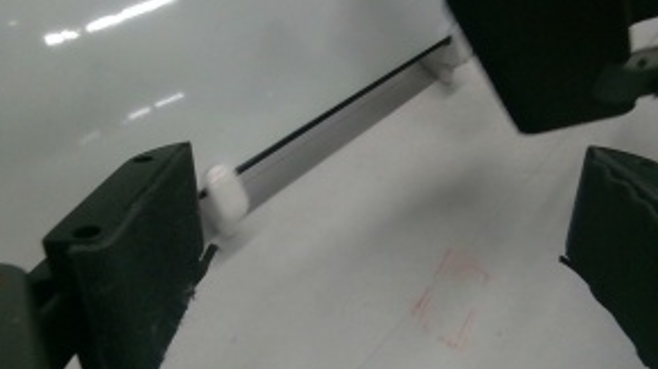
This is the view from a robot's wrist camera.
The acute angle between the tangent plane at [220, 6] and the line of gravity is 40°.
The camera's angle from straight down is 38°.
